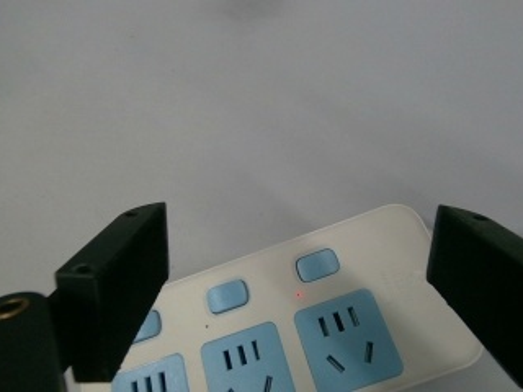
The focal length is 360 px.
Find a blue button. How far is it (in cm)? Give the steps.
Pixel: (319, 265)
Edges: (297, 272), (338, 258)
Span in the image = sqrt((338 - 297)^2 + (272 - 258)^2) = 43 px
Physical span: about 1.8 cm
Depth = focal length * physical span / span in the image = 360 * 1.8 / 43 = 15.1 cm
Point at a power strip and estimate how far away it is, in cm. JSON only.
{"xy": [319, 314], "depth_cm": 14.5}
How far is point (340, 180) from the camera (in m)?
0.199
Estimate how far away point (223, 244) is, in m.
0.199
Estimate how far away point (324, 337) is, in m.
0.141
